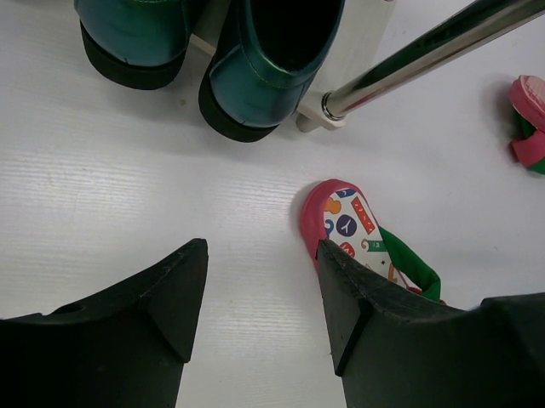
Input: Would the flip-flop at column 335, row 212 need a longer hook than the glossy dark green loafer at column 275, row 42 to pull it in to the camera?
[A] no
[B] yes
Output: B
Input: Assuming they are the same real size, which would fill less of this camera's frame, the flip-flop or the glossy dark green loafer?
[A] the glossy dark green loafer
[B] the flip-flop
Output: B
